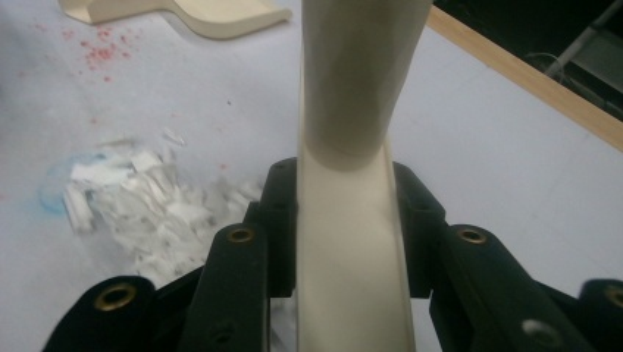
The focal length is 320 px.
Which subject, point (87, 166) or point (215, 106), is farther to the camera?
point (215, 106)

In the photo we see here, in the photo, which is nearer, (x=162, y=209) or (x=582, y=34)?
(x=162, y=209)

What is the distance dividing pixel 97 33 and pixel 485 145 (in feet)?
1.17

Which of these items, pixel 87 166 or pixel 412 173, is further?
pixel 87 166

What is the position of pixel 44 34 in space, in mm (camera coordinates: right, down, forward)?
(-223, -119, 266)

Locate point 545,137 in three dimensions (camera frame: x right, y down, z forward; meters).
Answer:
(0.224, -0.037, 0.303)

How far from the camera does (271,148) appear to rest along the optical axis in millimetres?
239

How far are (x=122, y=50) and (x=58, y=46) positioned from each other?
0.05 metres

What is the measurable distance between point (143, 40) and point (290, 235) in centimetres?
28.4

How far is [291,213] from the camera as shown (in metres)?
0.08

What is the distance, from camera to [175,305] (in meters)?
0.07

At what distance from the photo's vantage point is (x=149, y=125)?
0.23 m

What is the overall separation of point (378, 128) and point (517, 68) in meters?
0.41

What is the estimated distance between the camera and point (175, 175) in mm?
211

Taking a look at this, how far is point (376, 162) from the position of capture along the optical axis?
95mm

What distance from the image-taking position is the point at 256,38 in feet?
1.02

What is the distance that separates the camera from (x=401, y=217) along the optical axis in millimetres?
84

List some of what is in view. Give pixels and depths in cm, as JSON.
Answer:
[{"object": "brush", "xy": [346, 242], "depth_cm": 8.0}]
